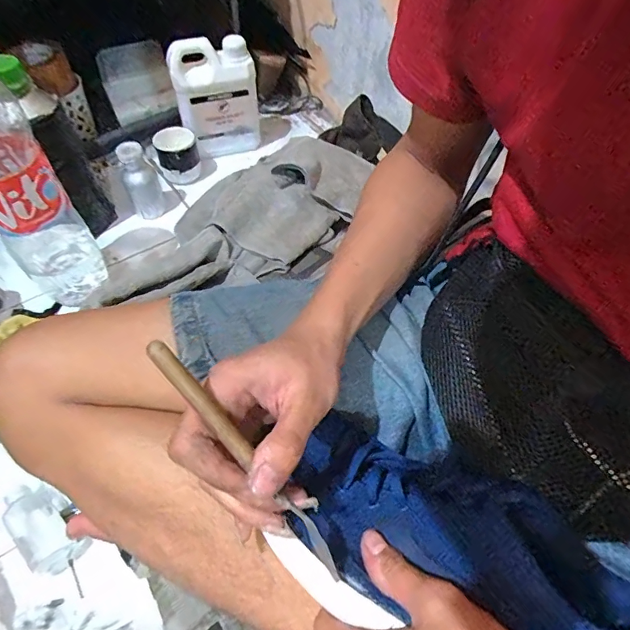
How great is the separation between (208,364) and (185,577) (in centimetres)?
14.9

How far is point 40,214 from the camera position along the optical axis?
0.46 metres

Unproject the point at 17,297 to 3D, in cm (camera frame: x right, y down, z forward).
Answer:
(-39.2, -2.3, 58.4)

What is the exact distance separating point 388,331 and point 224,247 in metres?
0.29

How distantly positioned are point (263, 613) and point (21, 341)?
0.28 m

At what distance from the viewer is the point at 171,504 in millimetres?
307

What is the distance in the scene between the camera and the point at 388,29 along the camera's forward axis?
0.63 meters

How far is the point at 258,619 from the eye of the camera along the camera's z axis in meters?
0.29

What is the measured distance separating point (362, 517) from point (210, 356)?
0.17 metres

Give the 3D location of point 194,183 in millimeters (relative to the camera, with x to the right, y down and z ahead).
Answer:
(-198, -217, 728)

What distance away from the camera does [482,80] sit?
0.847 ft

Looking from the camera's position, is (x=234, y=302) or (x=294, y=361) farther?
(x=234, y=302)

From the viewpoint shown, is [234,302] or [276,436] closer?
[276,436]

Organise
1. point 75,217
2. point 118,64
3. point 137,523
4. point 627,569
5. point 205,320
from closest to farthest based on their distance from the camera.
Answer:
point 627,569 → point 137,523 → point 205,320 → point 75,217 → point 118,64

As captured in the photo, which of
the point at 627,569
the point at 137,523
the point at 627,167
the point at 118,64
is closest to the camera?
the point at 627,167

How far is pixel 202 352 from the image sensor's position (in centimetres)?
35.2

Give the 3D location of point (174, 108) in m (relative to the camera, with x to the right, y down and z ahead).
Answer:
(-0.251, -0.369, 0.792)

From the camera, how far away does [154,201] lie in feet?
2.19

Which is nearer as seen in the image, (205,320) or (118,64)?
(205,320)

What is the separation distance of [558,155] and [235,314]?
0.26 meters

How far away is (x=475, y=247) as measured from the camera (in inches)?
14.51

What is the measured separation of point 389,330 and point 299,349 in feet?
0.44

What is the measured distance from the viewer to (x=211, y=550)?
11.78 inches
